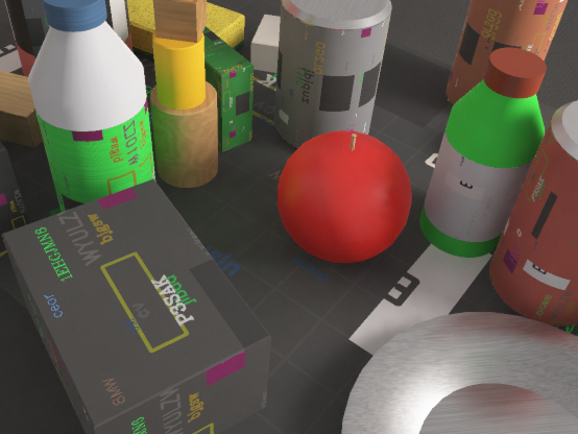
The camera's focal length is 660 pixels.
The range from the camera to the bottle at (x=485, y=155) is 366 mm.
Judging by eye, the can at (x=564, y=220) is 334 mm from the camera.
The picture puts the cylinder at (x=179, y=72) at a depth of 390 mm.
